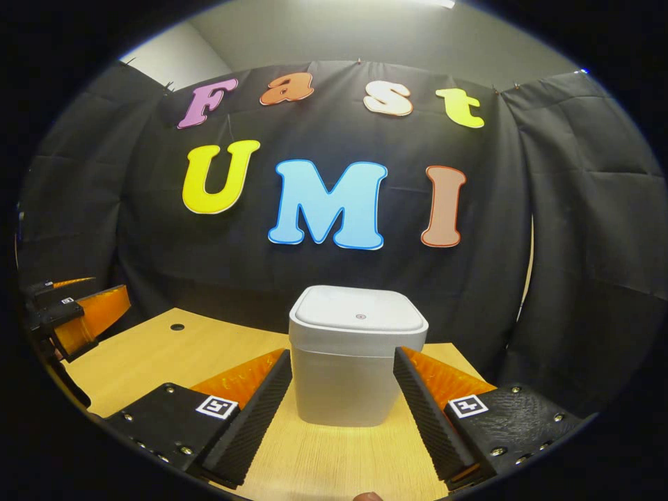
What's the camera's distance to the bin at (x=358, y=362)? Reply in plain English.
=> Looks like 26.7cm.
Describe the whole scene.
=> A fisheye view shows a light wooden table with a white lidded container standing between two black and orange gripper jaws. Behind it hangs a black cloth backdrop with colourful letters spelling "Fast UMI". Part of another black and orange device is visible at the left edge.
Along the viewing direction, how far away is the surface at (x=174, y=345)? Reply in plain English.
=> About 48.9cm from the camera.
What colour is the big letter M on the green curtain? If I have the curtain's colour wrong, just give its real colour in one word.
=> Black
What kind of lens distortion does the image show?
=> Wide fisheye distortion with dark corners
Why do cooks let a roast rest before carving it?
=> So the meat keeps its juices
